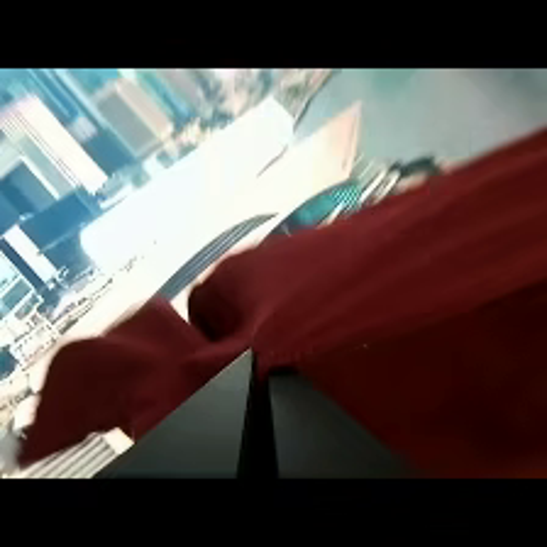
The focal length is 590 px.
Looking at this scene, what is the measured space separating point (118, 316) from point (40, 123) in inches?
7.10

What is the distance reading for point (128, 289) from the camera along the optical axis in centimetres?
49.3

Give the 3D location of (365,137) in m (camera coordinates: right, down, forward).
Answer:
(0.108, -0.143, 0.577)

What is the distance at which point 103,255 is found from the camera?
0.493m

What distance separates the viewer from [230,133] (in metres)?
0.542

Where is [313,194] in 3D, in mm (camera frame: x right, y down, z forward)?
(55, -84, 553)

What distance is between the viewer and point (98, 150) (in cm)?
51.0

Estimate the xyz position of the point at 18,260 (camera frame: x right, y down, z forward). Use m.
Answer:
(-0.192, -0.019, 0.476)

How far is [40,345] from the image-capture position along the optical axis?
0.466 meters

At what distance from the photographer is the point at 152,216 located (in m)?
0.514

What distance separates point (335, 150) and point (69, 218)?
0.257 metres

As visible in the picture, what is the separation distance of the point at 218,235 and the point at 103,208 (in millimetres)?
101

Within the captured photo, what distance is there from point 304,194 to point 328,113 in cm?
8.8

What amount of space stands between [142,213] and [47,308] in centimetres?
11.4

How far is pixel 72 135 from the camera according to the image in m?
0.507

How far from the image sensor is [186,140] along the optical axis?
53.1 centimetres

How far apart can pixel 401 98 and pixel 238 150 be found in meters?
0.183

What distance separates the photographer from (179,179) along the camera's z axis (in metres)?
0.525
